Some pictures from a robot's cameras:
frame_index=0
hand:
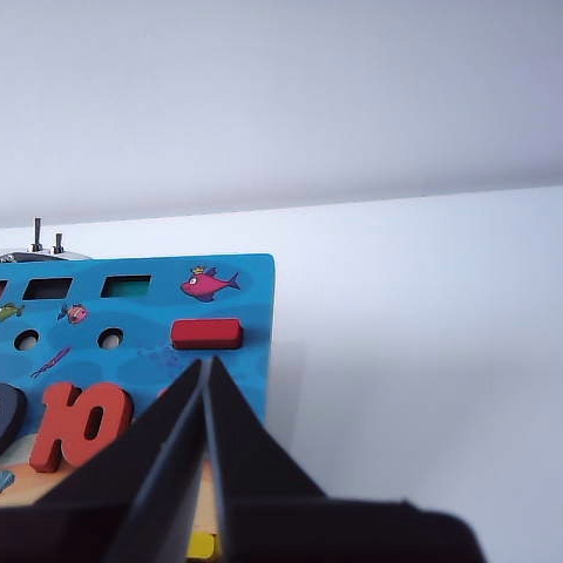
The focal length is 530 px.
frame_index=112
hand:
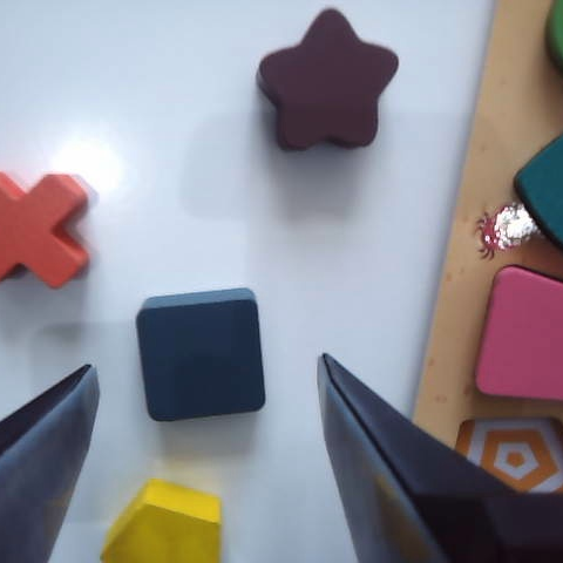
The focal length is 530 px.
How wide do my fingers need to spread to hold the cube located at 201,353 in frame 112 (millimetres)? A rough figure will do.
31
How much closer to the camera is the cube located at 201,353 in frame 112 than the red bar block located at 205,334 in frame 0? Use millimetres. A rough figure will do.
109
